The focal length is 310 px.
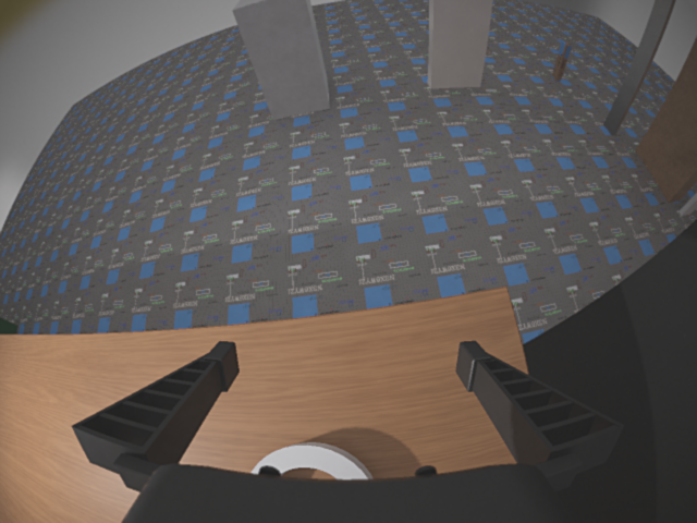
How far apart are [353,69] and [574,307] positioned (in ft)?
7.12

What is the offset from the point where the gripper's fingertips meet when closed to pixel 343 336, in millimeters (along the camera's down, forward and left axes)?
(23, 144, 4)

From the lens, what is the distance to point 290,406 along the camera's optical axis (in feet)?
0.86

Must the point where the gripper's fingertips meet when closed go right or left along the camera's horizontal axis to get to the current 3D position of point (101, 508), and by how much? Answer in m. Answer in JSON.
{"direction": "left", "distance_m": 0.307}

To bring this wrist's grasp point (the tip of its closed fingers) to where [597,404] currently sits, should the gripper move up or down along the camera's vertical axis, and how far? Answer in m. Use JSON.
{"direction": "down", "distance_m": 0.249}

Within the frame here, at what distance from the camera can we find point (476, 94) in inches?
70.76

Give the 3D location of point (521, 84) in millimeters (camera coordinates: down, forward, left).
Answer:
(-1332, 1831, -1299)

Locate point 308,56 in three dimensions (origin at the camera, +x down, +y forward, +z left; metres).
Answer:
(-1.172, 1.503, 0.227)

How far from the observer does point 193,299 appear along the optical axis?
1367 millimetres

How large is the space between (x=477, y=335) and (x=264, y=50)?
1808 mm

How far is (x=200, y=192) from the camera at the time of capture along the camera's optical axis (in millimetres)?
1683

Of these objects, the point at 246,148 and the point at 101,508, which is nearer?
the point at 101,508

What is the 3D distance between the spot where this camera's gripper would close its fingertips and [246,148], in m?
1.93

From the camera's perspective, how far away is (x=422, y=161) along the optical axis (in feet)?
5.11

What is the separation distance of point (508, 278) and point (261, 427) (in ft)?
4.04

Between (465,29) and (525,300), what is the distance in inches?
62.91

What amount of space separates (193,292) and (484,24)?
2.25 m

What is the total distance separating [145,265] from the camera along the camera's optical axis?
150.4 centimetres

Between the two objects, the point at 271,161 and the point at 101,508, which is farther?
the point at 271,161

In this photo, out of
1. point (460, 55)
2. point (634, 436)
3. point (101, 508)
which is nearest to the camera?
point (101, 508)

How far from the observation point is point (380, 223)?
141.5 cm

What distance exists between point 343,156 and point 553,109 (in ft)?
5.09

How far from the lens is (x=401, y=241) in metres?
1.36

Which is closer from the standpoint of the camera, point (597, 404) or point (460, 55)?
point (597, 404)

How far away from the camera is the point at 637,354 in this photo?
347 millimetres

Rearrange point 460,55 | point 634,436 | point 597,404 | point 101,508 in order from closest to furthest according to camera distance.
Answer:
point 101,508
point 634,436
point 597,404
point 460,55

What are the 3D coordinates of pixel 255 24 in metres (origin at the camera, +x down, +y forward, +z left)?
(-1.262, 1.273, 0.496)
